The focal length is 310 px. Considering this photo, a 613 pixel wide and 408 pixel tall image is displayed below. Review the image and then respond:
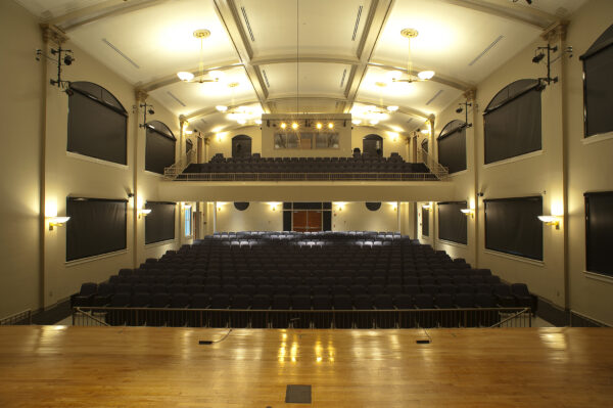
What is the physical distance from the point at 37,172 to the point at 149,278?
415 centimetres

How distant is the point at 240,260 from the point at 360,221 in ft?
44.4

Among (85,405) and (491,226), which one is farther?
(491,226)

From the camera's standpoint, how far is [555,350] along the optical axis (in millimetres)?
4441

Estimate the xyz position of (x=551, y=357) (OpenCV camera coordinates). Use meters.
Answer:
(3.36, 2.11, 4.25)

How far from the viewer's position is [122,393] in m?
3.45

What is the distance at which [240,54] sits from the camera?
13.1 m

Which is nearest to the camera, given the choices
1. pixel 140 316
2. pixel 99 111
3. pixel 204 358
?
pixel 204 358

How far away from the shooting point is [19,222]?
781 centimetres

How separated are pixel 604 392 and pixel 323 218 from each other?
20.5m

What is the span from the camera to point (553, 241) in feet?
29.1

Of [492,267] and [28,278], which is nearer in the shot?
[28,278]

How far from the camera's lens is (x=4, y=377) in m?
3.74

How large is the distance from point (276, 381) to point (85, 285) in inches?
288

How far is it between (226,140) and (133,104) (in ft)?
38.2

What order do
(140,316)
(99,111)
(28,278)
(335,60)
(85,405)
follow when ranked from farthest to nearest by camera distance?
(335,60) > (99,111) > (28,278) > (140,316) > (85,405)

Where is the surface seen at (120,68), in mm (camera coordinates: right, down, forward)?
(-7232, -5271, 11992)

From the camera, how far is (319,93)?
18.8m

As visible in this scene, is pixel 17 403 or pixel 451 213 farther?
pixel 451 213

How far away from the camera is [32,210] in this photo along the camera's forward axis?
8.23 m

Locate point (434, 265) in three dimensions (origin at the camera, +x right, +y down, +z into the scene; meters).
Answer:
(4.41, 2.11, 10.64)

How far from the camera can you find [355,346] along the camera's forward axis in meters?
4.56

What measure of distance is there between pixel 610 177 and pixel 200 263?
11887 millimetres
